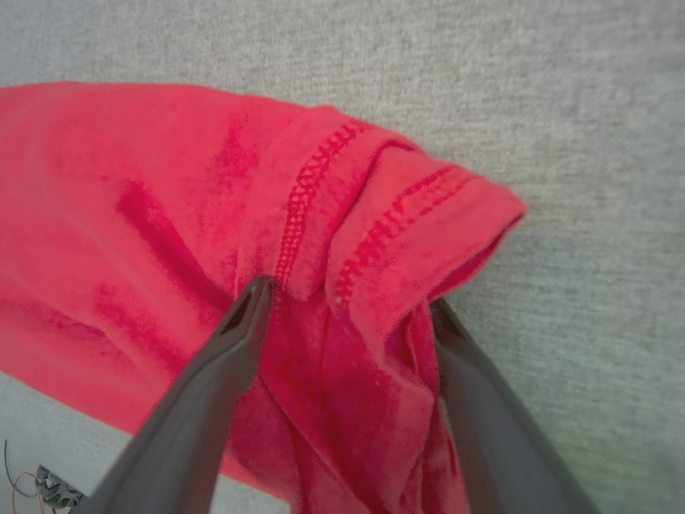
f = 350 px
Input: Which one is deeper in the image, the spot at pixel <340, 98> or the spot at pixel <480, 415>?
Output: The spot at pixel <340, 98>
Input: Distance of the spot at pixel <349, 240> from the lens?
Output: 8.6 centimeters
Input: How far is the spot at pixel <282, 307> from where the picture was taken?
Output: 10.5 centimeters
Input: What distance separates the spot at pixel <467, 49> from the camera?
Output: 8.6 centimeters
